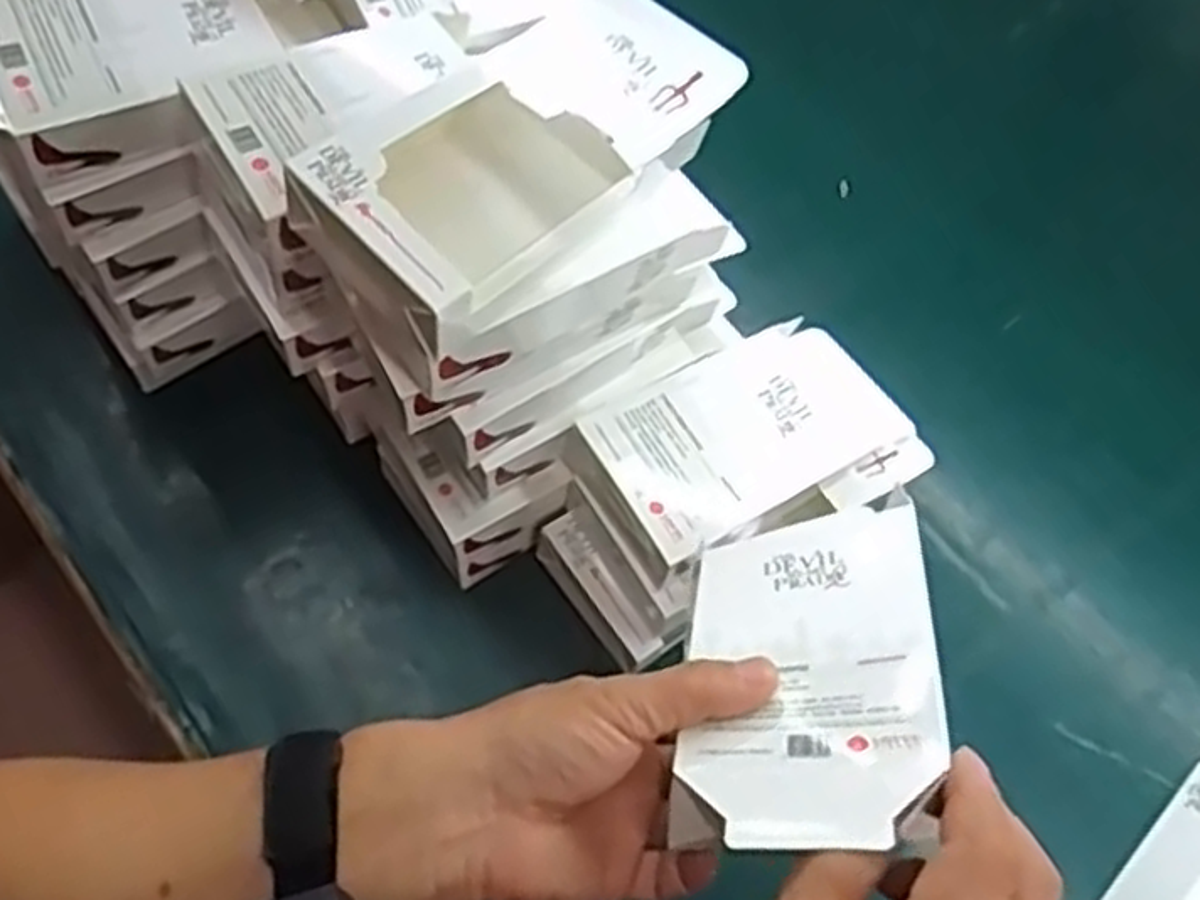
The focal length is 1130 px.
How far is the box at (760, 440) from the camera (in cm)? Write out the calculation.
Opposite edges: (609, 511), (857, 364)
True span: about 15.7 cm
Span in pixels = sqrt((857 - 609)^2 + (511 - 364)^2) = 288 px
Depth = focal length * true span / span in pixels = 1130 * 15.7 / 288 = 61.6 cm
